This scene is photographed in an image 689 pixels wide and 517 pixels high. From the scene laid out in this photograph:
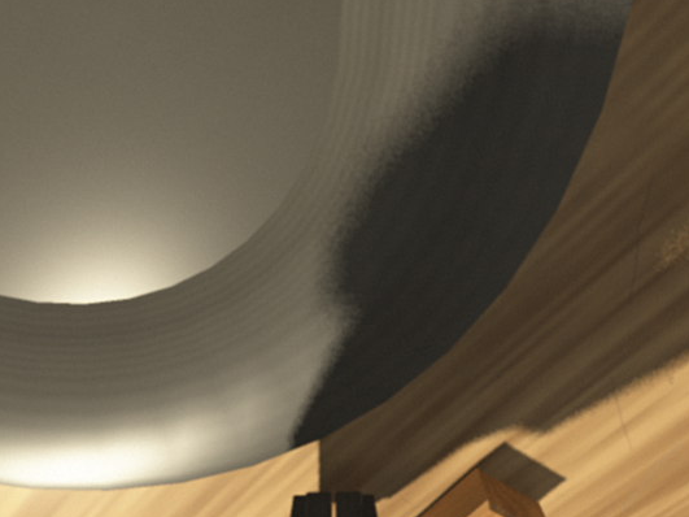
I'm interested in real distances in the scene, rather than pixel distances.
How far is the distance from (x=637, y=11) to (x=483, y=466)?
10.0 centimetres

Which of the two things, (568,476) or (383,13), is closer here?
(383,13)

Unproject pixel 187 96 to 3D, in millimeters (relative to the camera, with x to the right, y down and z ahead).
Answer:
(-25, -26, 83)

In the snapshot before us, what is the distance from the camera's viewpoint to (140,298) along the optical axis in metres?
0.098

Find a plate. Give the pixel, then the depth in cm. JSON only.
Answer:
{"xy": [226, 190], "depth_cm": 9.0}

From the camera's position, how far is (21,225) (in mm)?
91

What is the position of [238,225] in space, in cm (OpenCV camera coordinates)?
(-1.9, -0.6, 9.3)

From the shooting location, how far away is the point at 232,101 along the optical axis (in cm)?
8.4

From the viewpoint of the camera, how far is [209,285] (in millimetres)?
96

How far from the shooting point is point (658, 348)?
0.373 ft

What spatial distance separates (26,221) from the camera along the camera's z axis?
90mm

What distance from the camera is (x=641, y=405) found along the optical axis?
12.0 centimetres

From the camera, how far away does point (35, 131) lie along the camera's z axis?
8.4 cm

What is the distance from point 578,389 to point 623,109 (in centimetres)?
6.0

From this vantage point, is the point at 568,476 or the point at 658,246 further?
the point at 568,476

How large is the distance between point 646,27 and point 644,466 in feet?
0.330
